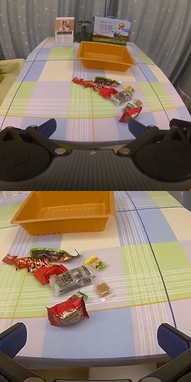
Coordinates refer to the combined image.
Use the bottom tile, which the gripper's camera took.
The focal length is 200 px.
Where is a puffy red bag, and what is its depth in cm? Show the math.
Pixel: (67, 314)
Edge pixels: (63, 302), (71, 323)
Size in the image = sqrt((71 - 63)**2 + (323 - 302)**2) = 22 px
Real size ~ 3.7 cm
Depth = focal length * real size / size in the image = 200 * 3.7 / 22 = 33.6 cm
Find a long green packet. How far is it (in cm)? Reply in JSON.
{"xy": [53, 254], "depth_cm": 43.8}
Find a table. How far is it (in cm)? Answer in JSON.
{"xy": [186, 263], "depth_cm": 40.8}
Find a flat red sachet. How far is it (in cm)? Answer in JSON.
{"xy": [50, 272], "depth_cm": 40.0}
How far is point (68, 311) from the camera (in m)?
0.31
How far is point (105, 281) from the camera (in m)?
0.40
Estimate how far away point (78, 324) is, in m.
0.34
